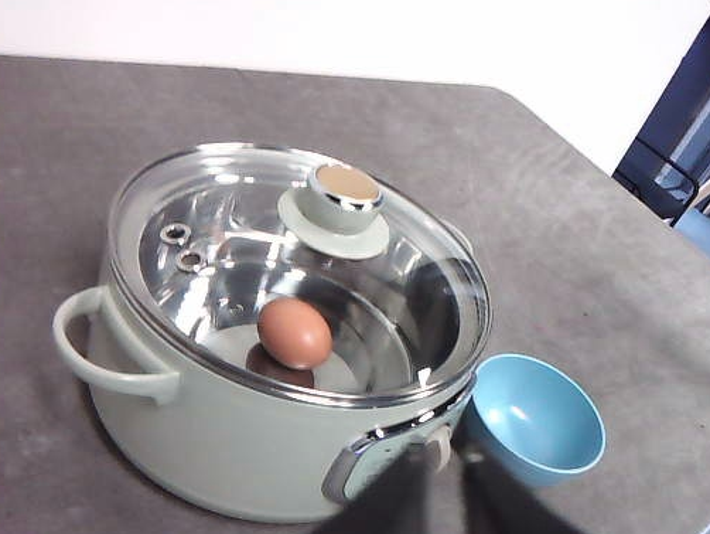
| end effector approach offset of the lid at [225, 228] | 30 centimetres |
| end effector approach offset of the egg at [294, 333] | 28 centimetres |
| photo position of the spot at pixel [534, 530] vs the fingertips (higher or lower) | lower |
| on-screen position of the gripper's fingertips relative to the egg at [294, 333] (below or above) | below |
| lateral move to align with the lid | 14 centimetres left |
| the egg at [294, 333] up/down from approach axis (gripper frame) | 8 centimetres down |
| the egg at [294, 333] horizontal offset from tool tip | 10 centimetres left |
